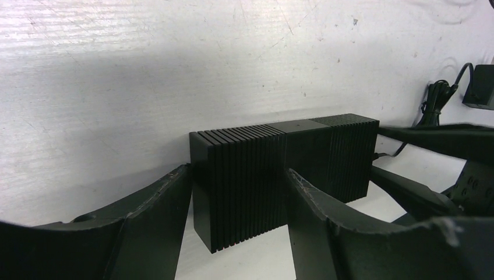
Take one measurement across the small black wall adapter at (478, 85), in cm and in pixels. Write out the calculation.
Real span ≈ 5.3 cm
Edge pixels: (478, 65), (478, 108)
Span in the image = 108 - 65 = 43 px
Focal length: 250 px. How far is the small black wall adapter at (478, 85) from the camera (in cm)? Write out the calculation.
Distance from the camera = focal length · real span / span in the image = 250 · 5.3 / 43 = 30.8 cm
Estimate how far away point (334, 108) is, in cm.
20.1
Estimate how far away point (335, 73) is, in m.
0.192
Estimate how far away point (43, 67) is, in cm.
10.6
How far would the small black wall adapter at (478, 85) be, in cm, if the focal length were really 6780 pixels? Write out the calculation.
Distance from the camera = focal length · real span / span in the image = 6780 · 5.3 / 43 = 835.7 cm
